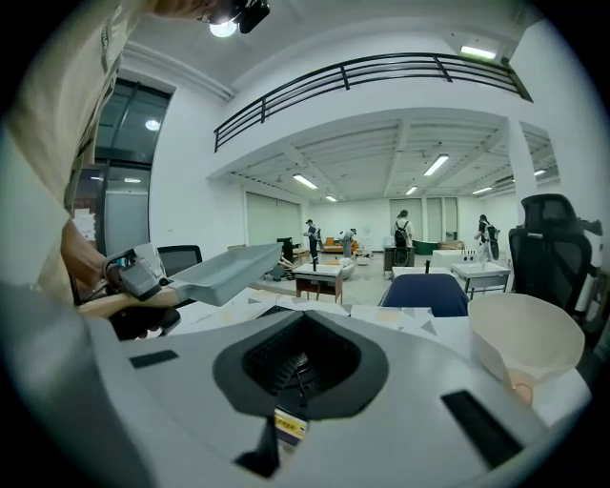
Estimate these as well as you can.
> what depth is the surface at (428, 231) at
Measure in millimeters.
The depth is 4998 mm.
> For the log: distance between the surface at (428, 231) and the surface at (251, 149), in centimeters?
Estimated: 684.2 cm.
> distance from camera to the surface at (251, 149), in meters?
Depth: 2.020 m.
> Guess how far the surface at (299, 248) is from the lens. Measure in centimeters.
The surface at (299, 248) sits about 642.9 cm away.
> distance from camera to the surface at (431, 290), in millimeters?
Somewhere near 437 mm.
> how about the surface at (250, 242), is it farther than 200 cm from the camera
Yes.
